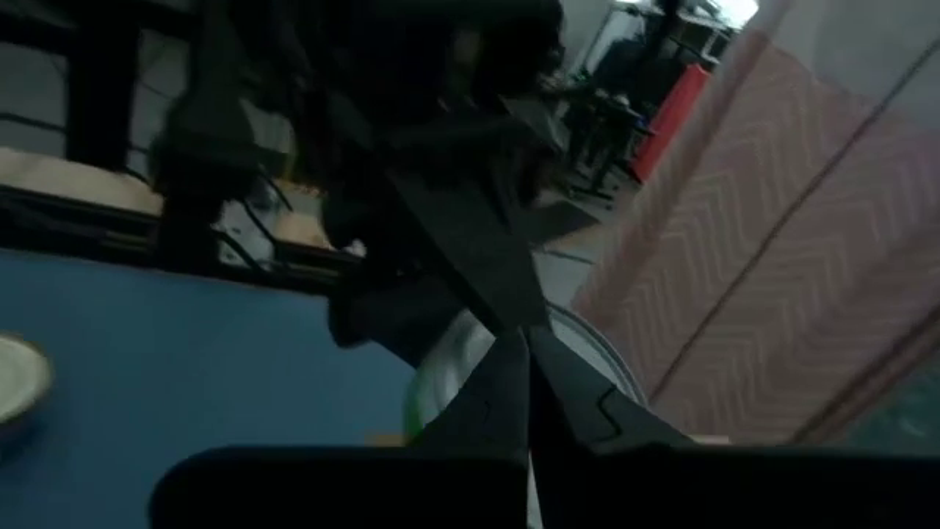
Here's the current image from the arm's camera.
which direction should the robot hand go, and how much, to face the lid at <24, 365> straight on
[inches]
11.6 to the left; 4.2 down
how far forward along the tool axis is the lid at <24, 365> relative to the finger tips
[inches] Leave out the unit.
6.3
